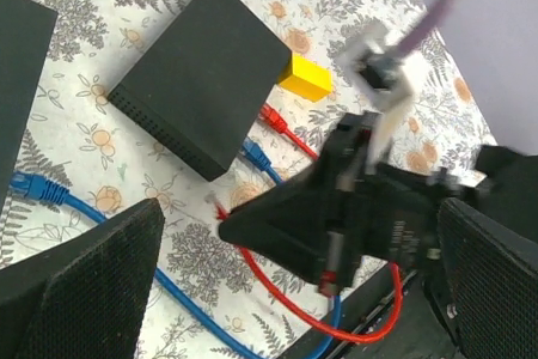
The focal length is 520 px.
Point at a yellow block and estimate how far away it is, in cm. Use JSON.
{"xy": [305, 79], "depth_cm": 48.7}
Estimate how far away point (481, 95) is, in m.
0.850
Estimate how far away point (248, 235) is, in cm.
34.5
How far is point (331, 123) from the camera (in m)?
0.527
